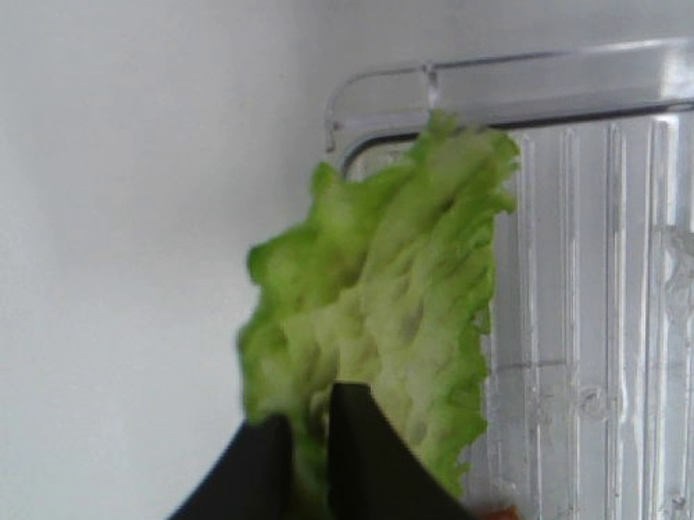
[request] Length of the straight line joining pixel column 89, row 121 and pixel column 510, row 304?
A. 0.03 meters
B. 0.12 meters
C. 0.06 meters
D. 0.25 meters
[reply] B. 0.12 meters
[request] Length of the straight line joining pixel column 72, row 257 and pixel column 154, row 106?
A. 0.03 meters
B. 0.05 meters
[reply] B. 0.05 meters
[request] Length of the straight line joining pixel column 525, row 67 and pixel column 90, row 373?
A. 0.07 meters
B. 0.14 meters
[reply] B. 0.14 meters
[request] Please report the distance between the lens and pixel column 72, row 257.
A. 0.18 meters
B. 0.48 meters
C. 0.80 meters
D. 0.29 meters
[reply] A. 0.18 meters
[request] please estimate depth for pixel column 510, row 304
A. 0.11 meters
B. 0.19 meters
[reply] B. 0.19 meters
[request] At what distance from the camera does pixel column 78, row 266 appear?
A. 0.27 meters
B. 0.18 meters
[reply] B. 0.18 meters
